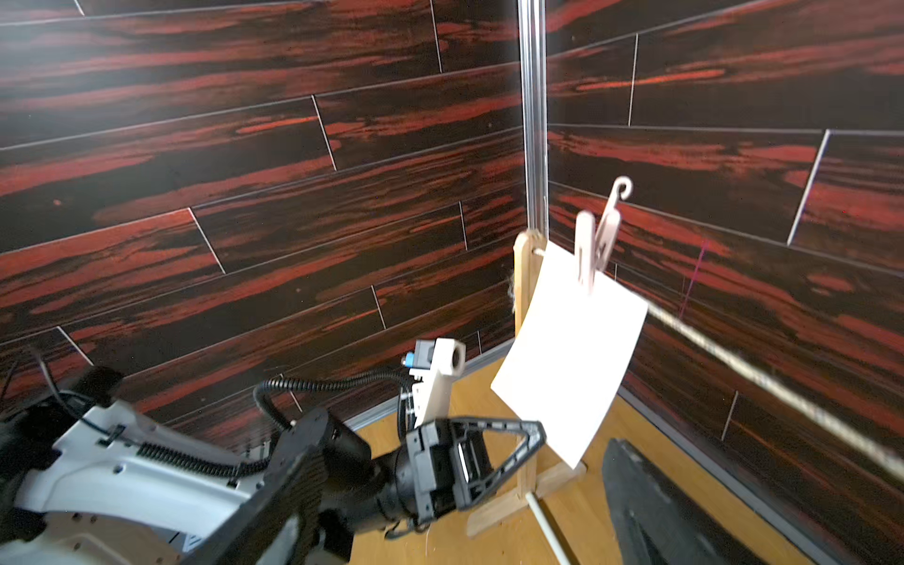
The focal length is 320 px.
fingertips to the clothespin: 0.173 m
